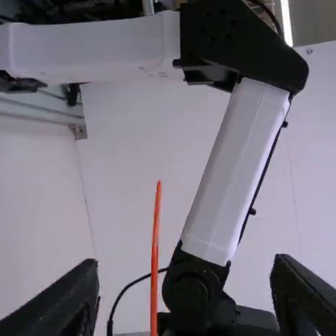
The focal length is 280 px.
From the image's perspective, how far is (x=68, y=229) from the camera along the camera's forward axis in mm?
729

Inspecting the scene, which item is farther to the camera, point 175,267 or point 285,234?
point 285,234

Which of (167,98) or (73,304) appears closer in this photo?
(73,304)

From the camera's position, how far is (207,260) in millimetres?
259

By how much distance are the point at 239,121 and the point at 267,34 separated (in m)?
0.078

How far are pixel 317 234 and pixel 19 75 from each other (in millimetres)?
786

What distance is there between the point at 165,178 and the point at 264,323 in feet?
1.801

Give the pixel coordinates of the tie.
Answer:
(156, 252)

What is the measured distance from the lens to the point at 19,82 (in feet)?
1.041

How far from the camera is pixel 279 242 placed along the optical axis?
0.765 metres

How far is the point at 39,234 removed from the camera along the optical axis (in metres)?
0.612

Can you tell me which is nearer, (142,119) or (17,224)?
(17,224)

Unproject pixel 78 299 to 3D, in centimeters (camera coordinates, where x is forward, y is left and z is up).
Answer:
(7.8, 2.5, -3.7)

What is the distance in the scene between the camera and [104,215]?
0.834 m

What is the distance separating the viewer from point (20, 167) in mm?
584

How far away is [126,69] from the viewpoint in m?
0.285

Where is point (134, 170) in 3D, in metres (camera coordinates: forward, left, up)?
(0.809, 0.098, -0.007)

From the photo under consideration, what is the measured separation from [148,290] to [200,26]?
781 mm
